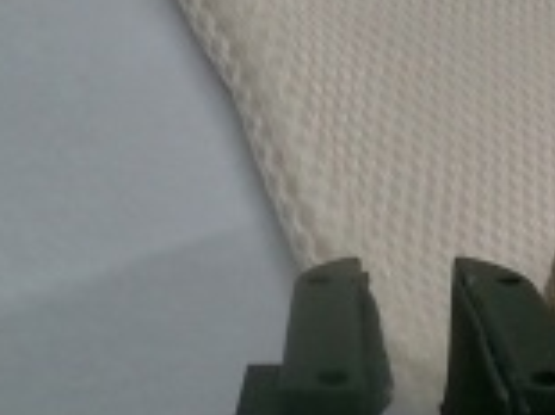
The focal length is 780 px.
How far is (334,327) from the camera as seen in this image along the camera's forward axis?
3.44 inches

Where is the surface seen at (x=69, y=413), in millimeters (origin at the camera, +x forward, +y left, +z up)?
(121, 32, -32)

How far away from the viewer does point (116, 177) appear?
14.4cm

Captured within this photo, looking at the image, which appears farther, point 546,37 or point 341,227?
point 546,37

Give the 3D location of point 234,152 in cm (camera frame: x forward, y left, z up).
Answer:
(15.5, 0.8, 1.1)

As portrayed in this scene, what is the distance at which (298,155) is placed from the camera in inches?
6.03

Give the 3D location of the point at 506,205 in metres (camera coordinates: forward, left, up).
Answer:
(0.165, -0.050, 0.000)

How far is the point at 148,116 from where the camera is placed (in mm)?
152

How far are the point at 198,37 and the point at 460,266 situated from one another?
8.5 cm

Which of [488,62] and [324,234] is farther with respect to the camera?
[488,62]

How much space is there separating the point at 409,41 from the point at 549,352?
0.380 ft

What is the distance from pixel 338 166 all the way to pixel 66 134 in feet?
0.169

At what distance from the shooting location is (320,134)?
159mm

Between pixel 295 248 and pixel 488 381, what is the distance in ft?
0.226

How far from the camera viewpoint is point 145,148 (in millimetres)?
148

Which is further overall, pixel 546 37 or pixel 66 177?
pixel 546 37

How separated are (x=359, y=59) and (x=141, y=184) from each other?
2.32 inches

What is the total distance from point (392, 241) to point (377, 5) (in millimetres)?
63

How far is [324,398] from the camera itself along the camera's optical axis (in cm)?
7.4

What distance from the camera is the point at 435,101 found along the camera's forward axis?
0.174 meters

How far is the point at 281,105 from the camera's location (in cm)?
15.9
